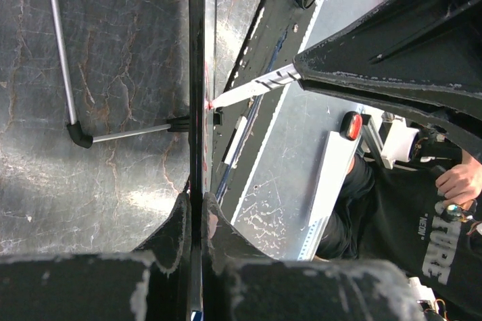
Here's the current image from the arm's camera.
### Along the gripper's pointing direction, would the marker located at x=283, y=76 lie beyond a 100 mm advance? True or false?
false

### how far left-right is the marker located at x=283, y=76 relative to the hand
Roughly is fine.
right 49 mm

